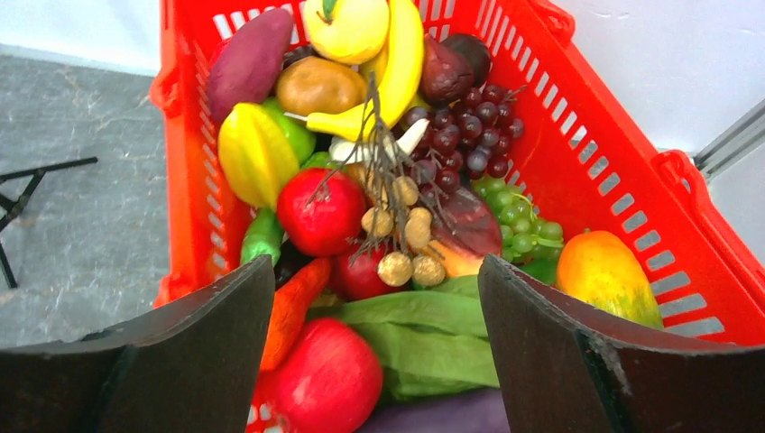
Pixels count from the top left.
How far forward along the gripper's pointing direction does the orange carrot seen at (x=299, y=292) sit relative to the gripper's fingertips? Answer: The orange carrot seen at (x=299, y=292): 45 millimeters.
left or right of the gripper, the red basket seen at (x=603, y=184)? Answer: Right, judging by the image.
Along the gripper's pointing direction, would the red basket lie beyond a 52 millimeters advance? Answer: Yes
I'm aiming for the orange carrot seen at (x=299, y=292): left or right from here? Answer: Going by the photo, left.
